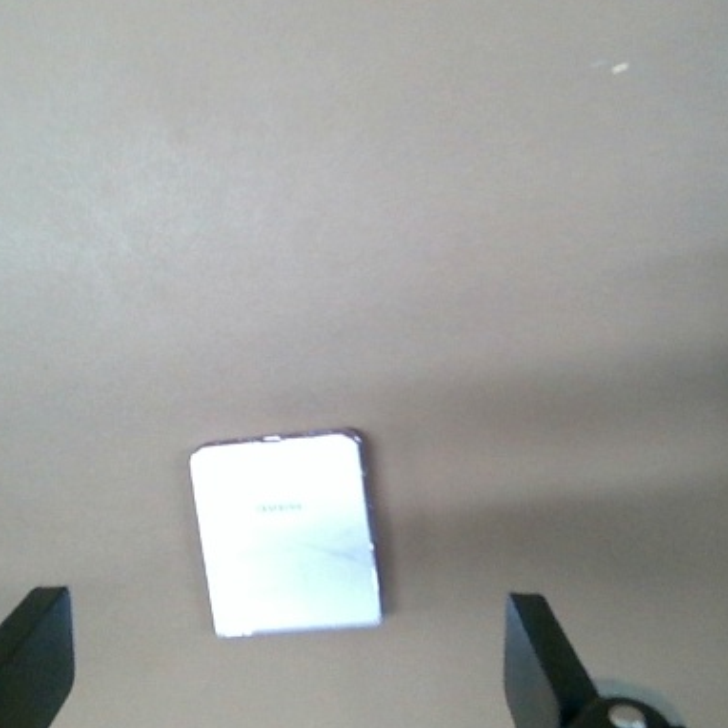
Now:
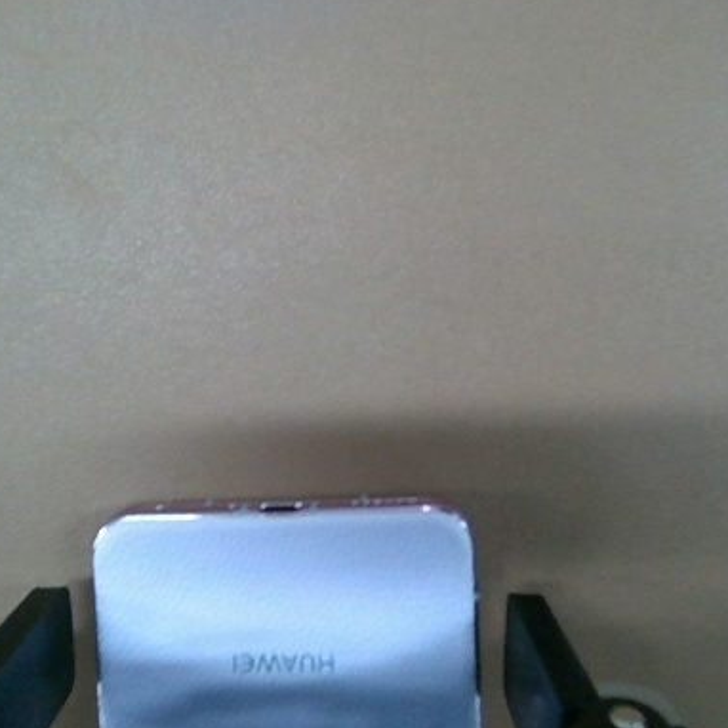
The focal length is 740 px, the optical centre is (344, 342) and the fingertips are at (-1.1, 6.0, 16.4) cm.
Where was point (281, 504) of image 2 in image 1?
[272, 436]
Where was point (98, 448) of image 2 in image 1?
[186, 416]
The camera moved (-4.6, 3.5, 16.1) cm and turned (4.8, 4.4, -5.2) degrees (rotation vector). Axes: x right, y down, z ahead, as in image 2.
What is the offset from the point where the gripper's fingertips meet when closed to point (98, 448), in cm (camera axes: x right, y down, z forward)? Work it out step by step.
Same point in image 1: (186, 416)
Lens distortion: small, but the point shifts too little to triangulate reliably
Estimated depth ≈ 15.9 cm
Right of the camera = (x - centre x) · depth / focal length = (98 - 344) · 15.9 / 740 = -5.3 cm
Down from the camera = (y - centre y) · depth / focal length = (448 - 342) · 15.9 / 740 = 2.3 cm
Offset = (right, down, depth) - fingertips = (-5.3, 2.3, 15.9) - (-1.1, 6.0, 16.4) = (-4.2, -3.7, -0.5) cm
Between the fingers? no
